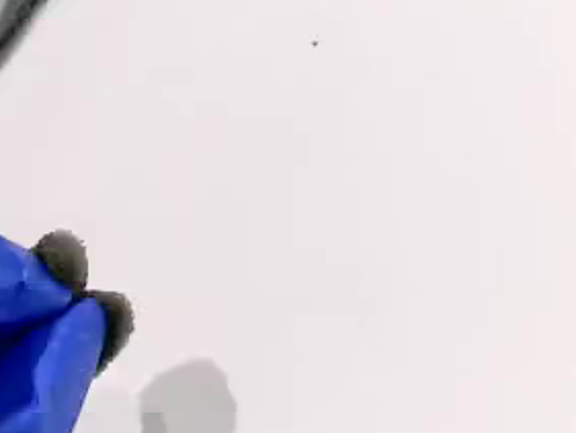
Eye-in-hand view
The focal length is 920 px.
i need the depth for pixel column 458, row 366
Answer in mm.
126 millimetres.

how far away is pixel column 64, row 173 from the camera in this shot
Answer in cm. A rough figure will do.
19 centimetres.

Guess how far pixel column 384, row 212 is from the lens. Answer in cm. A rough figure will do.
14 centimetres.

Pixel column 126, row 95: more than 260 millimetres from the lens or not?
No.

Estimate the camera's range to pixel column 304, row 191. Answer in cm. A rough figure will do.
15 centimetres.

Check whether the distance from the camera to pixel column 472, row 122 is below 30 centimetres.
Yes.

